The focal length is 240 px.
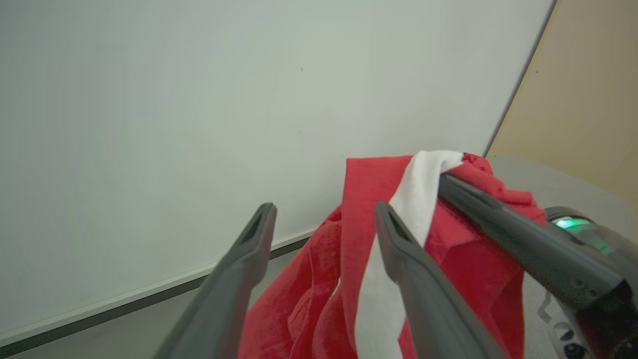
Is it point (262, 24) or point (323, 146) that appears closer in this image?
point (262, 24)

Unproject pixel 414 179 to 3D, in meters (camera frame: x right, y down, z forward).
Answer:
(0.046, -0.005, 0.117)

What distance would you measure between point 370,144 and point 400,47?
0.322 metres

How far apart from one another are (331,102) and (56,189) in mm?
638

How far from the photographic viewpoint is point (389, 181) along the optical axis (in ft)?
0.437

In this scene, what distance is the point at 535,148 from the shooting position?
126.9 cm

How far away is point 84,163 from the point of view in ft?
1.413

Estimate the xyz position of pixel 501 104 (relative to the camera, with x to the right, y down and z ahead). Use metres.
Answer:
(1.119, -0.523, 1.467)

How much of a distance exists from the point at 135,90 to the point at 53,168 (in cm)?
19.7

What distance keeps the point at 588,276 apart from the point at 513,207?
4.0 cm

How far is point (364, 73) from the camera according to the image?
723mm

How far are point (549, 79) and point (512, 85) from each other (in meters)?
0.296

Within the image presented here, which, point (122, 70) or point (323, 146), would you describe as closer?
point (122, 70)

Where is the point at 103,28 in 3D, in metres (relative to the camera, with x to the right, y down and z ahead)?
(-0.344, -0.256, 0.368)

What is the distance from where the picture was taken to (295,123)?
66.4 cm

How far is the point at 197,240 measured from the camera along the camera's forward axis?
650 mm

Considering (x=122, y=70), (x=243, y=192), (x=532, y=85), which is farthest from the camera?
(x=532, y=85)

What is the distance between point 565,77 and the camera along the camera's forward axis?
1048 mm

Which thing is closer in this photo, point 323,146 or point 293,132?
point 293,132

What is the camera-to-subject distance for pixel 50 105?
1.209 ft

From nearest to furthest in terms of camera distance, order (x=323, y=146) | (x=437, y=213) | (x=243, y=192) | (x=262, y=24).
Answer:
(x=437, y=213) < (x=262, y=24) < (x=243, y=192) < (x=323, y=146)

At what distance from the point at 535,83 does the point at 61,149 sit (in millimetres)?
1858

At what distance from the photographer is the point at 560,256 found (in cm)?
9.8
